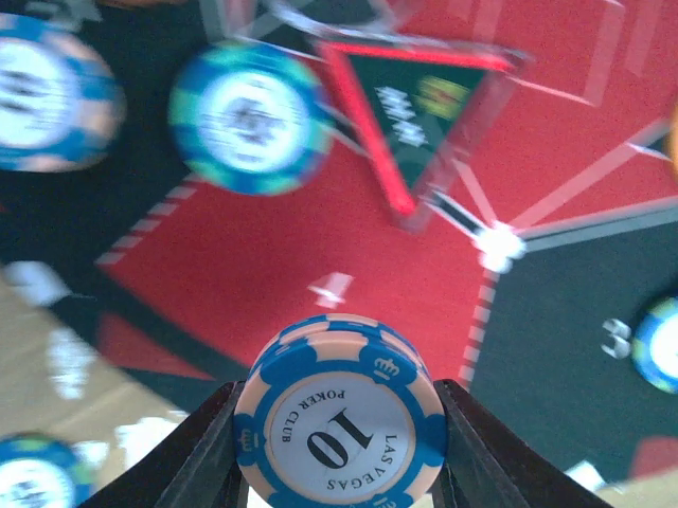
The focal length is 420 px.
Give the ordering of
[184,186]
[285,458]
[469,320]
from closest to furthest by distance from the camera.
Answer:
[285,458], [184,186], [469,320]

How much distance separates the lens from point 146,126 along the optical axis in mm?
127

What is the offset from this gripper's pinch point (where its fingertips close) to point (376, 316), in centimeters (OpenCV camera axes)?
(1.3, -1.4, 5.1)

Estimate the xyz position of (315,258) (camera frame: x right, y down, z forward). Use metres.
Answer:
(-0.007, 0.000, 0.140)

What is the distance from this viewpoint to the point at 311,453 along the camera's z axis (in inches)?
3.01

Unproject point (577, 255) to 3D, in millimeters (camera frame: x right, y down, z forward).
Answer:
(90, -1, 154)

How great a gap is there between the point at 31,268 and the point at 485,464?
5.41 inches

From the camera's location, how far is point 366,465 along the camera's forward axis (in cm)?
7.7

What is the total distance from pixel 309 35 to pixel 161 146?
5.7cm

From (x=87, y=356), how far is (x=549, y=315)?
6.44 inches

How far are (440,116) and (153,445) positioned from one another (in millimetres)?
149

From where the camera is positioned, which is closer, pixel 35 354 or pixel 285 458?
pixel 285 458

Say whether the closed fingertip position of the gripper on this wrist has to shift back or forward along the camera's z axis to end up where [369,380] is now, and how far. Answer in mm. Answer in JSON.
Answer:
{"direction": "back", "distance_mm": 21}

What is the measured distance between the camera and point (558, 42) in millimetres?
142

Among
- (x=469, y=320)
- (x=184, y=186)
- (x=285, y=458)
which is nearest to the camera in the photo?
(x=285, y=458)

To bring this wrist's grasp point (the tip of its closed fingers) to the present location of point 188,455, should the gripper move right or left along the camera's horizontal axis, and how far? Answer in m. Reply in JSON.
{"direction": "left", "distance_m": 0.023}

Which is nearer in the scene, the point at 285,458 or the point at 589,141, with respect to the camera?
the point at 285,458

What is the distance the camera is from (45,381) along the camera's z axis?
13.5 cm

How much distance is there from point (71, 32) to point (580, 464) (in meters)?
0.236

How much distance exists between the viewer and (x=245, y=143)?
0.378 ft

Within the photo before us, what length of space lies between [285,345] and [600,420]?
153 mm

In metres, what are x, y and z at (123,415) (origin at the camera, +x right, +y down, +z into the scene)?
(-0.073, 0.053, 0.140)

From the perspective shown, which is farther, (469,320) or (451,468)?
(469,320)

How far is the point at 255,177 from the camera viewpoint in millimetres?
117

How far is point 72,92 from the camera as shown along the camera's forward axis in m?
0.110

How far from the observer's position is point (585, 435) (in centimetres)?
16.5

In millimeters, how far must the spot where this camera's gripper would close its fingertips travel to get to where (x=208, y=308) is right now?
63
